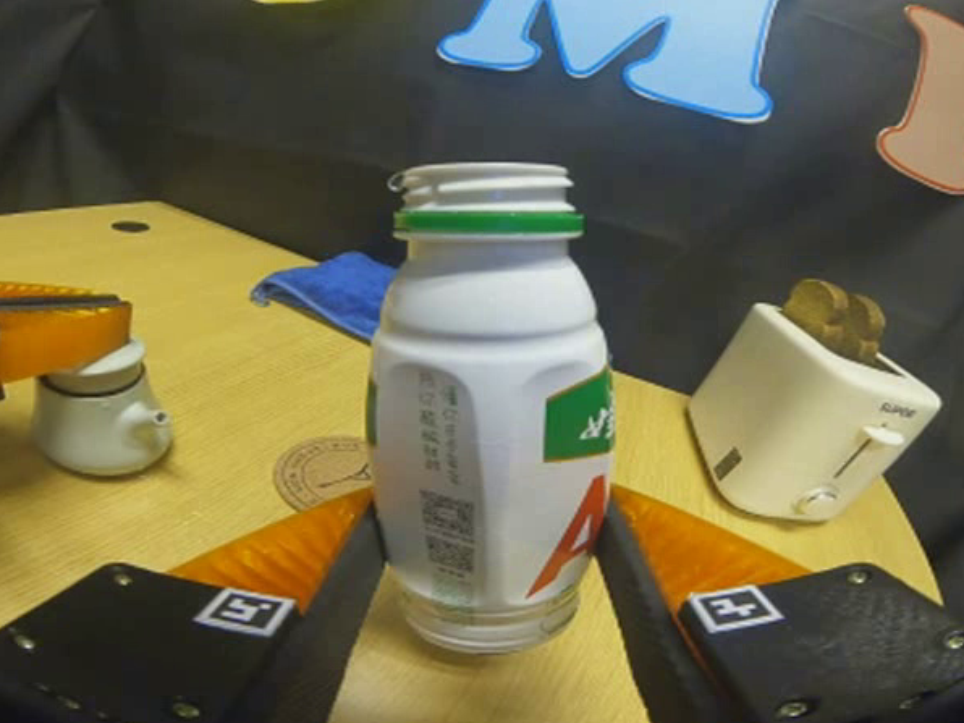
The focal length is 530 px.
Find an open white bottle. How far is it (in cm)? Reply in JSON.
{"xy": [489, 408], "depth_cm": 10.0}
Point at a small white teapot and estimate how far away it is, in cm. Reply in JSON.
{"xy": [101, 424], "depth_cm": 19.1}
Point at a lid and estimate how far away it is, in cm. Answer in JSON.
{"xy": [112, 359], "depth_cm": 19.1}
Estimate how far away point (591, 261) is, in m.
0.53
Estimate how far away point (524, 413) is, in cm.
10.2
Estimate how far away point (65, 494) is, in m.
0.18
